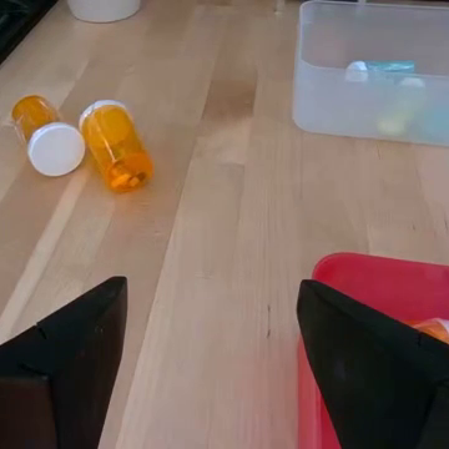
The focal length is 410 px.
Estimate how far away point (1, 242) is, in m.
0.296
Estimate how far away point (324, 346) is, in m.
0.089
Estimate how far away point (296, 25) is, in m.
0.507
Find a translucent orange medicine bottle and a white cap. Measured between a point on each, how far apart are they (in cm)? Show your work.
Translucent orange medicine bottle: at (112, 139), depth ≈ 31.5 cm
White cap: at (56, 145), depth ≈ 31.9 cm
Difference across the image ≈ 4.5 cm
Depth difference = 31.9 − 31.5 = 0.4 cm
Total distance = √(difference across the image² + depth difference²) = √(4.5² + 0.4²) = 4.5 cm
